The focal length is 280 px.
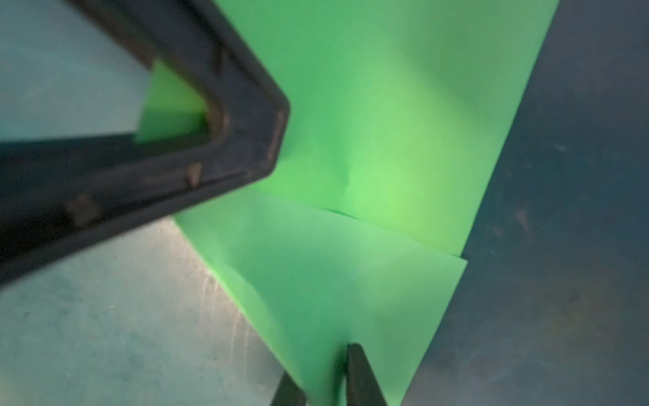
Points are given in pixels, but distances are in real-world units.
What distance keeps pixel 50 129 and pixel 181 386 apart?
4.12 inches

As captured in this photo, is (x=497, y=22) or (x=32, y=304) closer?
(x=497, y=22)

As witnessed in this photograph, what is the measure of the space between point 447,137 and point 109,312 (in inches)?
5.50

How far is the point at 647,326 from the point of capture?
0.098m

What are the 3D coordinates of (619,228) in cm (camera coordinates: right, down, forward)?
(9.7, 0.8, 9.5)

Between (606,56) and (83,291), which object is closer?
(606,56)

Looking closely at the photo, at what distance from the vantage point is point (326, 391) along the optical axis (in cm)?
9.1

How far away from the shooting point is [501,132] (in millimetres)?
92

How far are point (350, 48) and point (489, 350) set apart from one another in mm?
108

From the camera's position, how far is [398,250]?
0.314 ft

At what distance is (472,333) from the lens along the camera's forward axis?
102 millimetres

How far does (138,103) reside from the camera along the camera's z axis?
99 mm

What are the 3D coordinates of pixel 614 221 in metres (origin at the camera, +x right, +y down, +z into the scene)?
(0.095, 0.006, 0.094)

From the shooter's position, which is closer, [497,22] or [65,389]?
[497,22]

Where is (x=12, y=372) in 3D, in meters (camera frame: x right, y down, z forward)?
(-0.133, 0.067, 0.118)

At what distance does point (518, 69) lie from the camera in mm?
89

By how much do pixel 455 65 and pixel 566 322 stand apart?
90 millimetres

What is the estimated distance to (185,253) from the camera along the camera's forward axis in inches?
4.16

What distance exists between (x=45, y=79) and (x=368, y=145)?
0.388 ft

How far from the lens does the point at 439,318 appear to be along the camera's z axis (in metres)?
0.100

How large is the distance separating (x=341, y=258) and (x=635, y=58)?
10.7 cm
